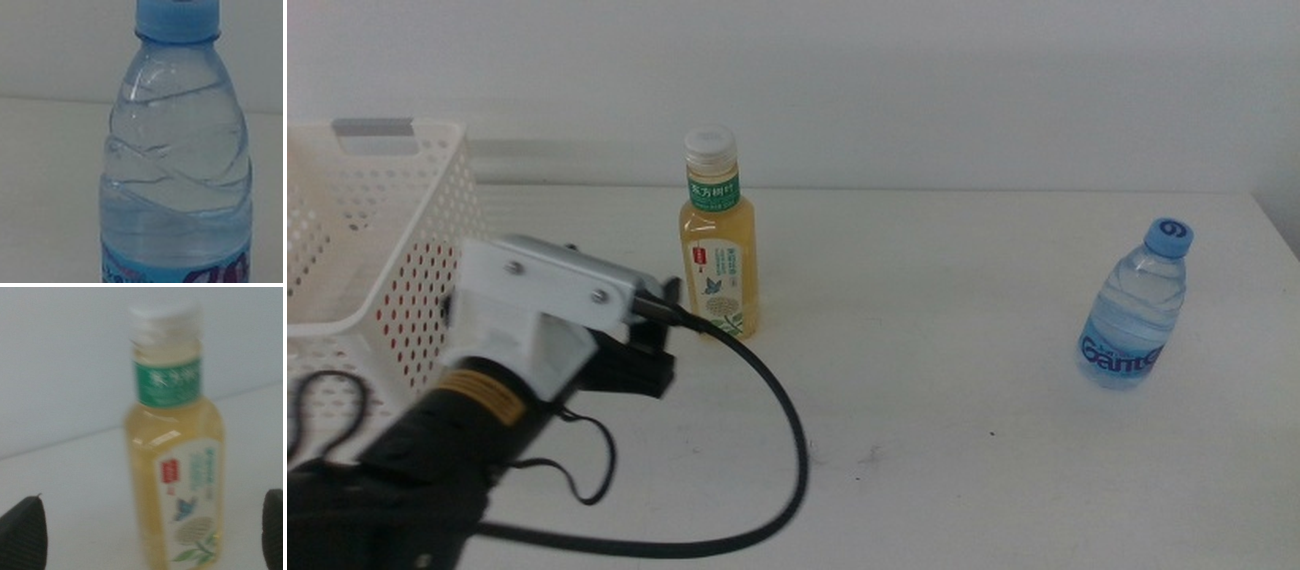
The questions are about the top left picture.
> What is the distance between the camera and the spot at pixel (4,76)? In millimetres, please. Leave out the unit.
660
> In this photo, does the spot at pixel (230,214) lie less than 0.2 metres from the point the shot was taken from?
no
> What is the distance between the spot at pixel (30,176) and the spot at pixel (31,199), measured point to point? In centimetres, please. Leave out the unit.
3.2
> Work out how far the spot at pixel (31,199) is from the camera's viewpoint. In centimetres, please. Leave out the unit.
52.6
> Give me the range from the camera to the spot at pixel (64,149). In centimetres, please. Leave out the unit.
59.2
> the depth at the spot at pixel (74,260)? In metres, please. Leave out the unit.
0.465
